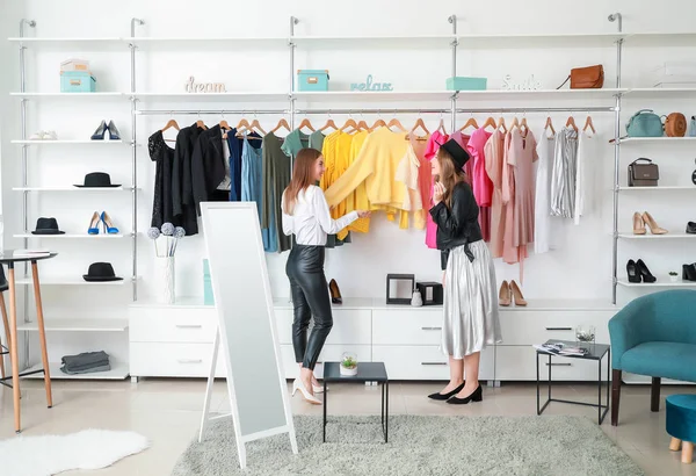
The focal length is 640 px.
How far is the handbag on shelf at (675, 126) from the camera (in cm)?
486.7
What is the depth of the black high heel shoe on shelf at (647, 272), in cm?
501.2
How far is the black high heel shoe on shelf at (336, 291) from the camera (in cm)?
495.3
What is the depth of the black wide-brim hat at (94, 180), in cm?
502.3
